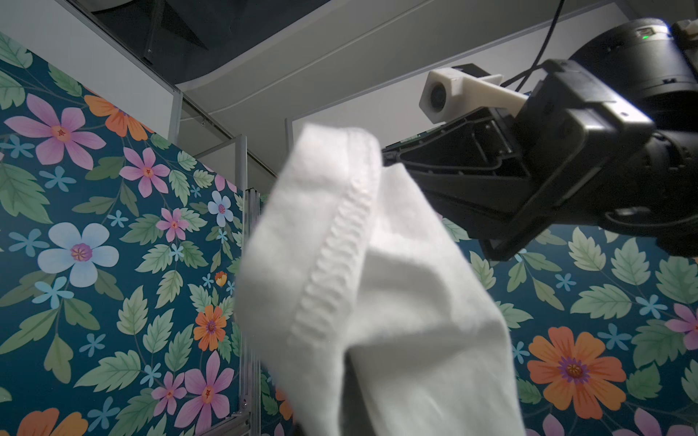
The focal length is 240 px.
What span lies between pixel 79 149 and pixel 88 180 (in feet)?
0.15

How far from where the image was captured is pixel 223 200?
646 millimetres

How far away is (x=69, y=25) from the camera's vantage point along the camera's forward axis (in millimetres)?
510

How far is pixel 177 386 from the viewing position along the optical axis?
43.7 cm

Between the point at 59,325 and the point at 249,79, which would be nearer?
the point at 59,325

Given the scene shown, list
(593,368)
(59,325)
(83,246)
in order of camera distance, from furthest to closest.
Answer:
(593,368) > (83,246) > (59,325)

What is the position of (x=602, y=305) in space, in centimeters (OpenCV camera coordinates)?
(43.1, 12.7, 39.3)

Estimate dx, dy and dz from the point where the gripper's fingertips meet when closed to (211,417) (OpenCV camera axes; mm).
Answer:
(-243, 312, 386)

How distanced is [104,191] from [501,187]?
1.743ft

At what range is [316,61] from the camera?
5.085ft

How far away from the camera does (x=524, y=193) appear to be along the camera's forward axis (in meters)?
0.12

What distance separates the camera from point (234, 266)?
63.5cm

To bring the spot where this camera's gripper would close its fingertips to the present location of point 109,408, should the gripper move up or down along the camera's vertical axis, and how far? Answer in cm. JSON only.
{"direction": "down", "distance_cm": 19.9}

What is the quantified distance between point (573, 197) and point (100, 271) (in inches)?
21.27

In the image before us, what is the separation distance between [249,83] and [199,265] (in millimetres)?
1486

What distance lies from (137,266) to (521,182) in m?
0.53

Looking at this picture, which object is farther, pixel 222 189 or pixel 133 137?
pixel 222 189

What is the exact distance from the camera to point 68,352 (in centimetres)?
31.9

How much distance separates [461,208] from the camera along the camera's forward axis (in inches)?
5.47

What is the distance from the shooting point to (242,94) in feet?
5.58

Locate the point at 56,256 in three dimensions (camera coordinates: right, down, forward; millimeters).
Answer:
(-375, 44, 327)

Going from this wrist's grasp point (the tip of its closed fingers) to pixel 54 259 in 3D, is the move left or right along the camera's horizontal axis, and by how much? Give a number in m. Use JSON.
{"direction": "left", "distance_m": 0.373}

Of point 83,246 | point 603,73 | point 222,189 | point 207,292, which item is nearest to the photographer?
point 603,73

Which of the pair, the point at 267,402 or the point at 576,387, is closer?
the point at 576,387

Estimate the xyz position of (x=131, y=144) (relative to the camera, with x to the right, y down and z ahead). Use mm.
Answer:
(-374, -133, 449)

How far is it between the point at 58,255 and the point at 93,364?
149mm

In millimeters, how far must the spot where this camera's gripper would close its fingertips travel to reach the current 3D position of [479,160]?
129
